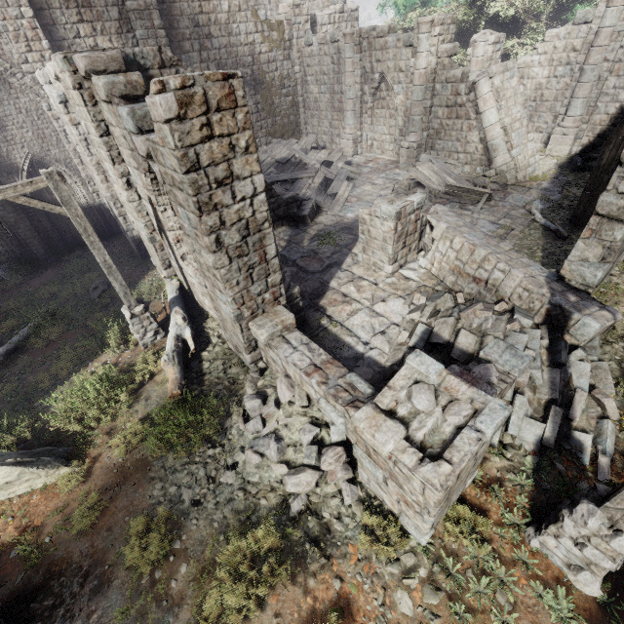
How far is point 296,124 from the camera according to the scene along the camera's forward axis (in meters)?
22.3

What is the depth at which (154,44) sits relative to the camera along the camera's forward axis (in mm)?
15172

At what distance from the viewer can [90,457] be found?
6.43 meters

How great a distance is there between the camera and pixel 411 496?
3.96 m

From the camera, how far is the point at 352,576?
4.36 meters

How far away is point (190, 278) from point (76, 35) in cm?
1367

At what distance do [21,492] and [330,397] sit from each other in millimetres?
6346

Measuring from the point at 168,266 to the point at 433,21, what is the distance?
15166 mm

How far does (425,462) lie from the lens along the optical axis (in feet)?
11.8

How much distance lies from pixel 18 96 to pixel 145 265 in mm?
8901

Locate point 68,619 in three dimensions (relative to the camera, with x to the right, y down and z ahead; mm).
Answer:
(-3454, 4367, 4430)

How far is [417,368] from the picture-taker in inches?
170

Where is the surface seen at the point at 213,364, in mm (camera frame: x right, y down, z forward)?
(-2545, 1341, 8023)

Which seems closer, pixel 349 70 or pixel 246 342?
pixel 246 342

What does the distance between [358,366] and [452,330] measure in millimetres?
2210

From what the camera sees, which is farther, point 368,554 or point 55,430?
point 55,430

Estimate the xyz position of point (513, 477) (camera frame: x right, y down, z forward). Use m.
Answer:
(3.22, 2.65, 5.00)

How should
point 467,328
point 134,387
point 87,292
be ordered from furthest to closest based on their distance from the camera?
point 87,292
point 134,387
point 467,328

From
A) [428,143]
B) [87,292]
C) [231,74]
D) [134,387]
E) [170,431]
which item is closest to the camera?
[231,74]

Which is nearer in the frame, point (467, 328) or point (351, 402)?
point (351, 402)

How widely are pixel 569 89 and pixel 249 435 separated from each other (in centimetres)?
2069

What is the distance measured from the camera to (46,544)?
5.27m

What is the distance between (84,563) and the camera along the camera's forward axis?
496cm
